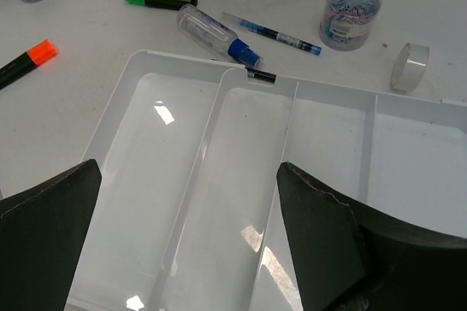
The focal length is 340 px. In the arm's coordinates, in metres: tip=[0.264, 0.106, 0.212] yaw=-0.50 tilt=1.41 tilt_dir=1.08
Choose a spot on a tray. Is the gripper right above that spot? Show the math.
Tray: at (186, 255)
Spot straight below the gripper: (212, 252)
Gap right in the image ≈ -0.025 m
Gap up in the image ≈ -0.002 m
Image right, in the arm's axes = (cos(yaw), sin(yaw)) = (cos(-0.50), sin(-0.50)) = (0.878, -0.479)
Image up, in the arm's axes = (-sin(yaw), cos(yaw)) = (0.479, 0.878)
Move = gap right × image right + gap up × image up = -0.025 × (0.878, -0.479) + (-0.002) × (0.479, 0.878) = (-0.023, 0.010) m
New position = tip + move = (0.264, 0.106) + (-0.023, 0.010) = (0.241, 0.116) m
Distance to move = √((-0.023)² + 0.010²) = 0.025 m
Lined up (within 0.02 m)? 0.025 ≥ 0.02, so no
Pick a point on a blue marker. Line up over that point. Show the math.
Blue marker: at (254, 27)
Spot straight below the gripper: (212, 252)
Gap right in the image ≈ 0.059 m
Gap up in the image ≈ 0.280 m
Image right, in the arm's axes = (cos(yaw), sin(yaw)) = (cos(-0.50), sin(-0.50)) = (0.878, -0.479)
Image up, in the arm's axes = (-sin(yaw), cos(yaw)) = (0.479, 0.878)
Move = gap right × image right + gap up × image up = 0.059 × (0.878, -0.479) + 0.280 × (0.479, 0.878) = (0.186, 0.218) m
New position = tip + move = (0.264, 0.106) + (0.186, 0.218) = (0.450, 0.324) m
Distance to move = √(0.186² + 0.218²) = 0.287 m
Lined up already (within 0.02 m)? 0.287 ≥ 0.02, so no
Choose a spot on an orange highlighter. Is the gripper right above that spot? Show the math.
Orange highlighter: at (43, 51)
Spot straight below the gripper: (212, 252)
Gap right in the image ≈ -0.227 m
Gap up in the image ≈ 0.263 m
Image right, in the arm's axes = (cos(yaw), sin(yaw)) = (cos(-0.50), sin(-0.50)) = (0.878, -0.479)
Image up, in the arm's axes = (-sin(yaw), cos(yaw)) = (0.479, 0.878)
Move = gap right × image right + gap up × image up = -0.227 × (0.878, -0.479) + 0.263 × (0.479, 0.878) = (-0.073, 0.340) m
New position = tip + move = (0.264, 0.106) + (-0.073, 0.340) = (0.191, 0.446) m
Distance to move = √((-0.073)² + 0.340²) = 0.348 m
Lined up (within 0.02 m)? 0.348 ≥ 0.02, so no
